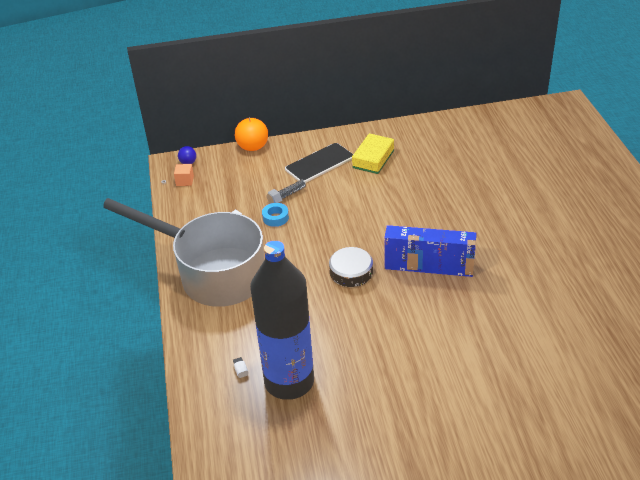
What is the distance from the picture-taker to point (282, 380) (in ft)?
4.720

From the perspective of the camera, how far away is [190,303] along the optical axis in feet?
5.430

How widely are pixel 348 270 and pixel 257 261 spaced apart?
17.5 cm

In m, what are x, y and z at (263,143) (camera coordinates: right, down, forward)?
(-0.130, -0.222, 1.992)

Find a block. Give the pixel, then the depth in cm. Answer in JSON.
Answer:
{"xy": [183, 175], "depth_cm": 191.0}

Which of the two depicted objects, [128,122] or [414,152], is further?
[128,122]

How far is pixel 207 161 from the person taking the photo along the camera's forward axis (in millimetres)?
1995

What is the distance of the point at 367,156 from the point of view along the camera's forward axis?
192.4 cm

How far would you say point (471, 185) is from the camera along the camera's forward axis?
6.174ft

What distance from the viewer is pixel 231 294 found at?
162.7cm

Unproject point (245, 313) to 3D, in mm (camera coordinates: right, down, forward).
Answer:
(-140, 139, 1628)

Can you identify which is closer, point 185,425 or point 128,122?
point 185,425

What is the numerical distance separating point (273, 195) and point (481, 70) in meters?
0.776

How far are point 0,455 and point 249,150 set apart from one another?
1.120 metres

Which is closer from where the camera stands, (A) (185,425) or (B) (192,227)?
(A) (185,425)

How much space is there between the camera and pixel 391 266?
1690mm

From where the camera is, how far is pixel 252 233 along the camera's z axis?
1.704 meters

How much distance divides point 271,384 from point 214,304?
24.9 centimetres

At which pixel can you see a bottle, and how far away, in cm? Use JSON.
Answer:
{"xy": [282, 325], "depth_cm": 134.9}
